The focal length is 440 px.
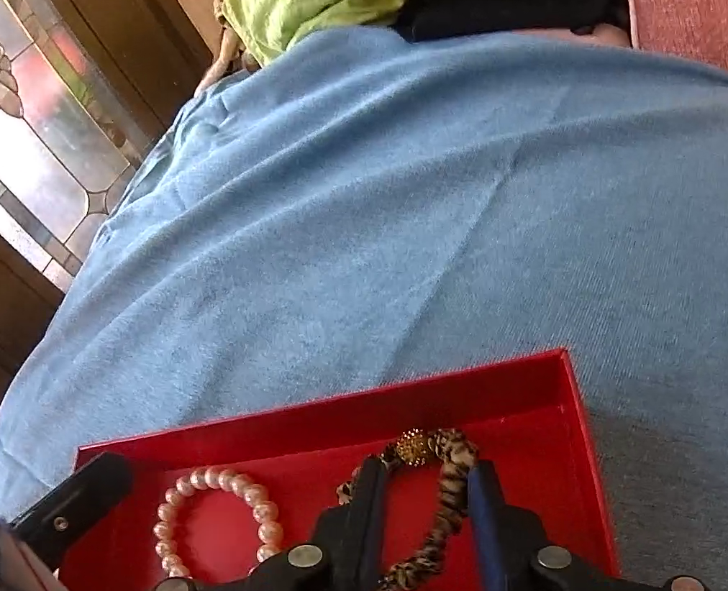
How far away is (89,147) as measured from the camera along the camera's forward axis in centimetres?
73.0

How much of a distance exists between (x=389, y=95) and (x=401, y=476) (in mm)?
263

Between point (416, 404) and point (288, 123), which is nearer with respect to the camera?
point (416, 404)

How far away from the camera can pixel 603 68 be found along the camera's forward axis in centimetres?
27.0

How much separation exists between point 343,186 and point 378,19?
0.867 feet

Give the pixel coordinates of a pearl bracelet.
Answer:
(216,520)

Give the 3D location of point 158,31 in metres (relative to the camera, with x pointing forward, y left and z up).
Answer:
(0.766, 0.463, 0.588)

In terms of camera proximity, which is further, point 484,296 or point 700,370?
point 484,296

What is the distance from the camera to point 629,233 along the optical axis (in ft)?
0.592

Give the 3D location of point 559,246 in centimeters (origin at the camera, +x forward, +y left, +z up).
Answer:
(19.2, -9.0, 2.5)

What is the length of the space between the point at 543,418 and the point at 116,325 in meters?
0.286

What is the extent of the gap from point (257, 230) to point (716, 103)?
33.0 centimetres

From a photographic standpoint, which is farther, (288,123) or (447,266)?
(288,123)

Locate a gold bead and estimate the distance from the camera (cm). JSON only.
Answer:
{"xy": [413, 447], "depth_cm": 14.8}

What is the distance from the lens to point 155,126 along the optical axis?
0.831 meters

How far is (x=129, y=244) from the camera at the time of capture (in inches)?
15.23

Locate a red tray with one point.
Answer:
[569, 430]

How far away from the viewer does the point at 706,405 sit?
0.119m

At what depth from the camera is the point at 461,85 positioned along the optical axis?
11.69 inches

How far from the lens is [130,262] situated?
0.331 metres
